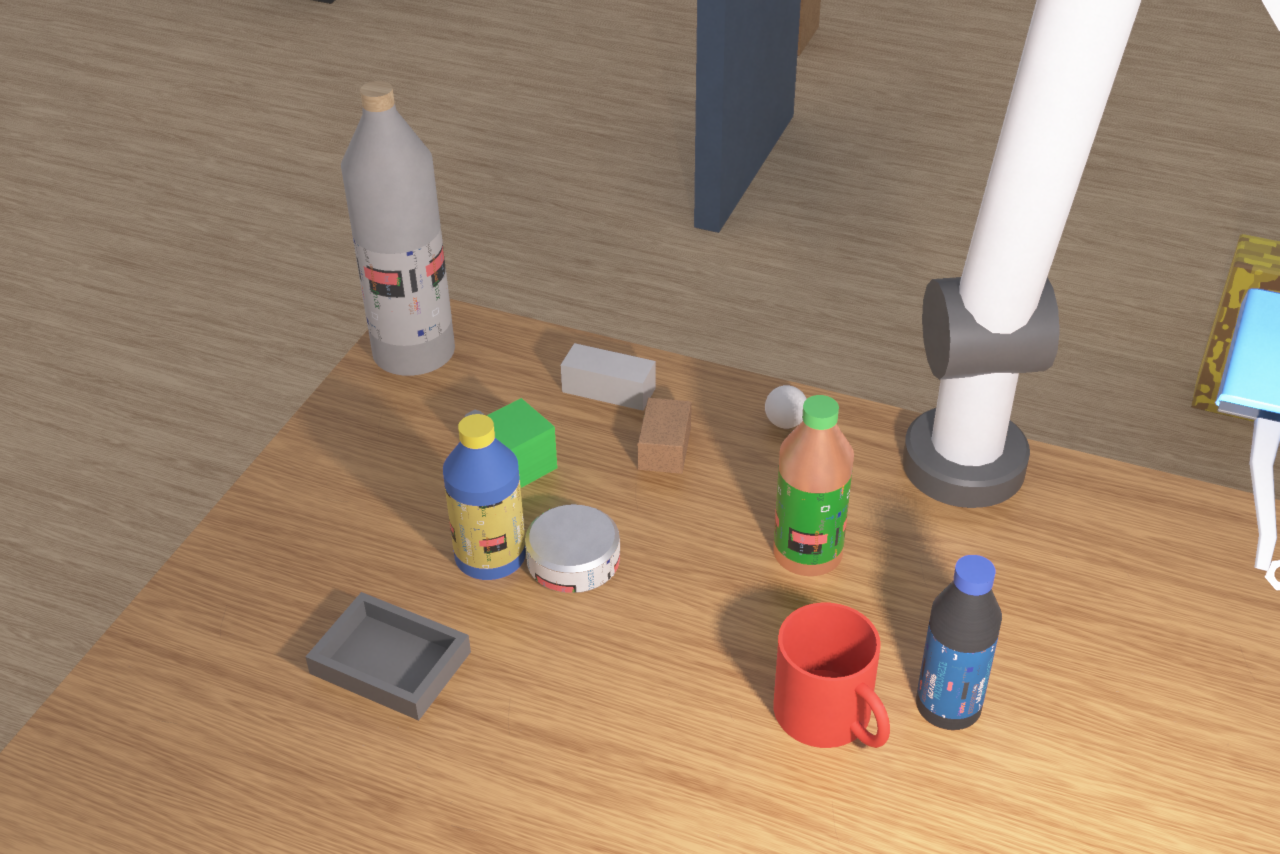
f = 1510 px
Q1. Not the pixel distance, the real one: how far is point (1137, 373) from the block at (608, 376)? Round it.
A1. ~5 ft

Q2. Work out how far the bottle at (960, 647) is from the camera's viewpoint. Round it.
A2. ~4 ft

Q3. Tell me whether the tray at (389, 655) is closer to the camera than the block at (608, 376).
A3. yes

Q4. How far does point (1278, 306) lie from the point of view of this shot? Round it.
A4. ~3 ft

